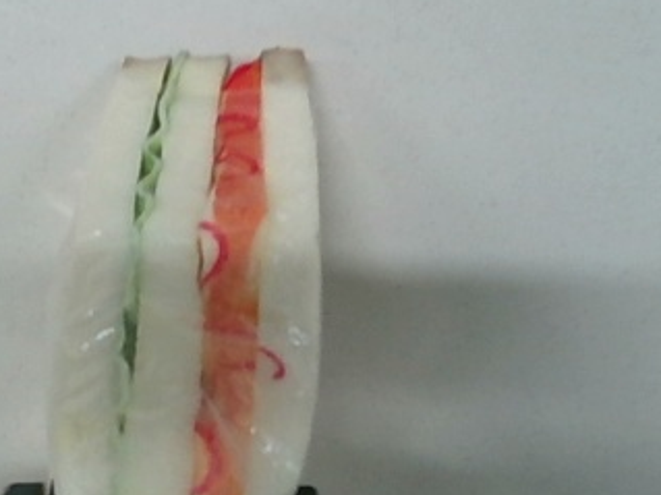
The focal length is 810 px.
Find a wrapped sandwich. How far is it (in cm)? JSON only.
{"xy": [187, 338], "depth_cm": 14.4}
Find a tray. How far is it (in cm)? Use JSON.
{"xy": [595, 69], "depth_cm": 20.2}
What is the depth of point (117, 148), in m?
0.17
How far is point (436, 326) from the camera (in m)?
0.21
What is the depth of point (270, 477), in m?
0.14
